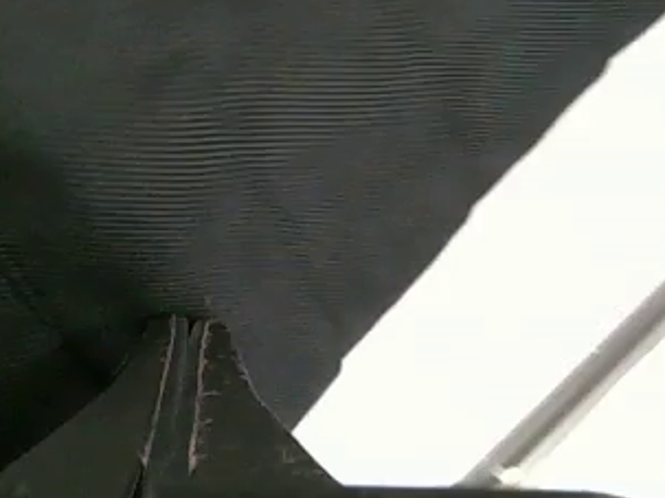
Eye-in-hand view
<question>What is the distance between the camera and the surface at (113, 34)?
[1] 35 millimetres
[2] 17 millimetres
[3] 143 millimetres
[4] 71 millimetres</question>
<answer>[3]</answer>
<question>Find the distance between the surface at (277, 178) and the camera.
[1] 169 millimetres
[2] 259 millimetres
[3] 613 millimetres
[4] 399 millimetres</question>
<answer>[1]</answer>
<question>Camera-to-surface at (49, 75) range?
[1] 136 millimetres
[2] 94 millimetres
[3] 197 millimetres</question>
<answer>[1]</answer>
<question>Compare the depth of the surface at (630, 62) and the surface at (266, 29); which is closer to the camera?
[1] the surface at (630, 62)
[2] the surface at (266, 29)</question>
<answer>[2]</answer>
<question>I'd like to know the distance between the surface at (420, 323) and the surface at (306, 264).
[1] 124 millimetres
[2] 78 millimetres</question>
<answer>[2]</answer>
<question>Determine whether the surface at (306, 264) is located at a distance greater than 70 millimetres from the camera.
[1] Yes
[2] No</question>
<answer>[1]</answer>
<question>Measure how far the surface at (277, 178) and the surface at (49, 75) are from each other.
[1] 29 millimetres
[2] 17 millimetres
[3] 50 millimetres</question>
<answer>[3]</answer>
<question>The surface at (420, 323) — depth?
[1] 152 millimetres
[2] 249 millimetres</question>
<answer>[2]</answer>
